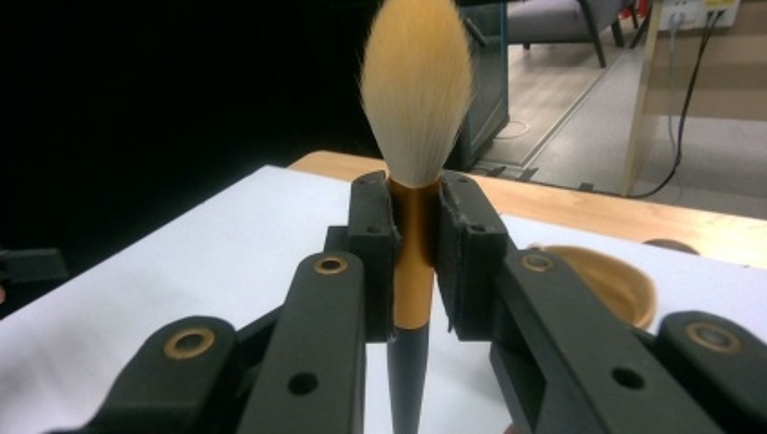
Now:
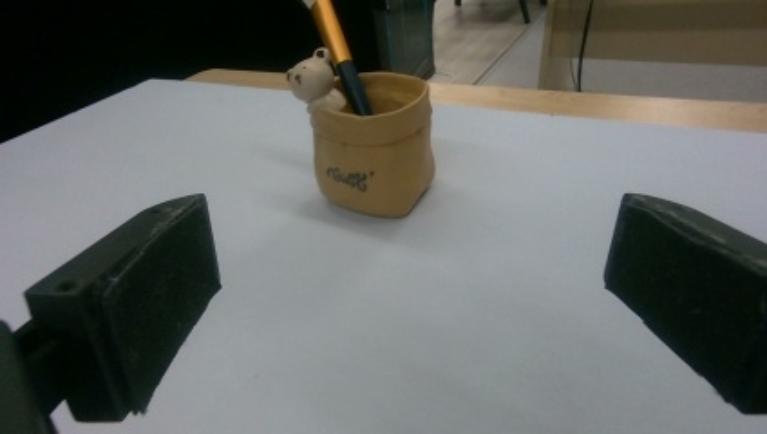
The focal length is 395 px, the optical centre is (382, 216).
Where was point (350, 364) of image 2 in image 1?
out of view
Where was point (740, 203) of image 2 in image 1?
out of view
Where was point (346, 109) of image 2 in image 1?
hidden
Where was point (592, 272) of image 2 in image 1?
out of view
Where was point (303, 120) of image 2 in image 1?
hidden
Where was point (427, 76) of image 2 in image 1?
[502, 126]
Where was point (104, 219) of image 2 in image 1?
hidden
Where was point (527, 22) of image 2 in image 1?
[603, 66]
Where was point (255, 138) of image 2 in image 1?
hidden
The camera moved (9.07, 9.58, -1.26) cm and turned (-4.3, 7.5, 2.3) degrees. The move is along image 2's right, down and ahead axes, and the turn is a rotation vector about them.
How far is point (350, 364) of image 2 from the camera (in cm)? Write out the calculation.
Same point in image 1: out of view, so can't triangulate
Estimated depth ≈ 18.9 cm
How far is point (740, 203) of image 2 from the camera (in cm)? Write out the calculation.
Same point in image 1: out of view, so can't triangulate
Estimated depth ≈ 23.1 cm
